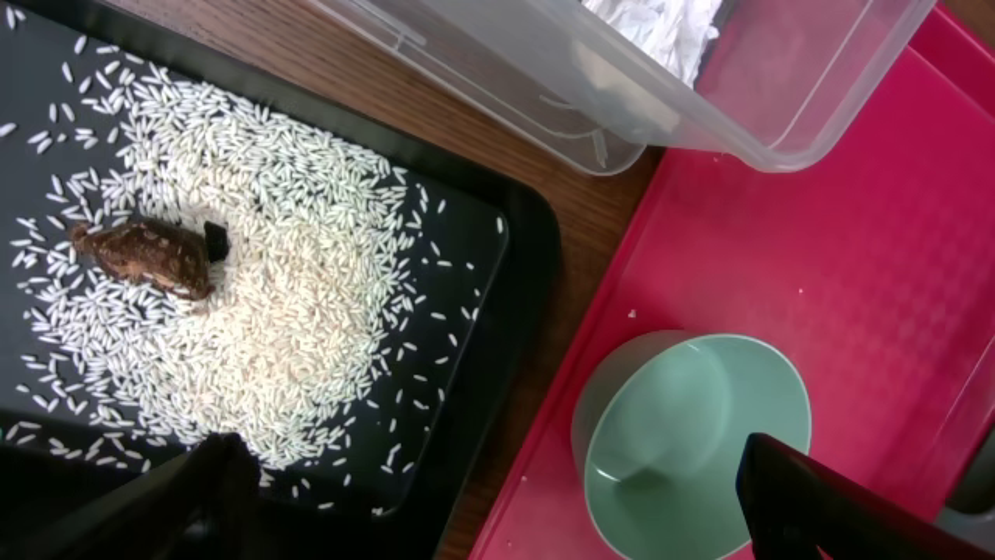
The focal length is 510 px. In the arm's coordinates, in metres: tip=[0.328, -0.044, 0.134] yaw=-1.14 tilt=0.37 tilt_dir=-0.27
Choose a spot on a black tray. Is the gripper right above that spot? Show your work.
Black tray: pixel (516, 259)
Going straight down, the gripper lands at: (419, 301)
Gap right in the picture: about 0.043 m
Gap up in the picture: about 0.020 m
Picture right, in the arm's axes = (cos(yaw), sin(yaw)) = (cos(-1.14), sin(-1.14)) = (0.418, -0.909)
Picture up, in the arm's axes = (-sin(yaw), cos(yaw)) = (0.909, 0.418)
Move = gap right * picture right + gap up * picture up = 0.043 * (0.418, -0.909) + 0.020 * (0.909, 0.418) = (0.036, -0.031) m
Goal = tip + move = (0.328, -0.044) + (0.036, -0.031) = (0.364, -0.075) m
Length of the move = sqrt(0.036^2 + (-0.031)^2) = 0.048 m
Lined up (within 0.02 m)? 0.048 >= 0.02, so no
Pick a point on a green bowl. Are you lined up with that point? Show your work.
Green bowl: pixel (686, 391)
Going straight down, the gripper lands at: (419, 301)
Gap right in the picture: about 0.143 m
Gap up in the picture: about -0.056 m
Picture right, in the arm's axes = (cos(yaw), sin(yaw)) = (cos(-1.14), sin(-1.14)) = (0.418, -0.909)
Picture up, in the arm's axes = (-sin(yaw), cos(yaw)) = (0.909, 0.418)
Move = gap right * picture right + gap up * picture up = 0.143 * (0.418, -0.909) + (-0.056) * (0.909, 0.418) = (0.009, -0.153) m
Goal = tip + move = (0.328, -0.044) + (0.009, -0.153) = (0.337, -0.197) m
Length of the move = sqrt(0.009^2 + (-0.153)^2) = 0.153 m
Lined up (within 0.02 m)? 0.153 >= 0.02, so no
